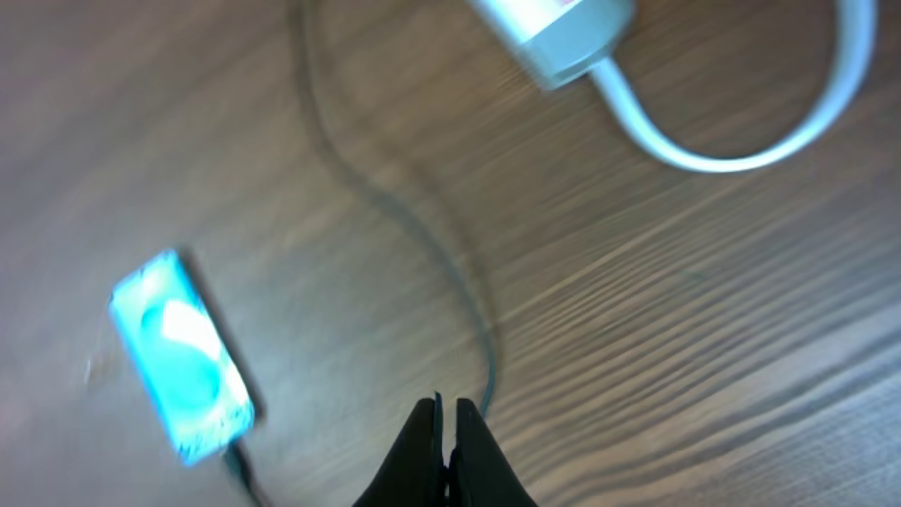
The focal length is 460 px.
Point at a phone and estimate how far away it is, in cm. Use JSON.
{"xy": [194, 386], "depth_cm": 33.5}
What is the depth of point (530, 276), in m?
0.304
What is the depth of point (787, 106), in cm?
28.3
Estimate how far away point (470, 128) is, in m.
0.318
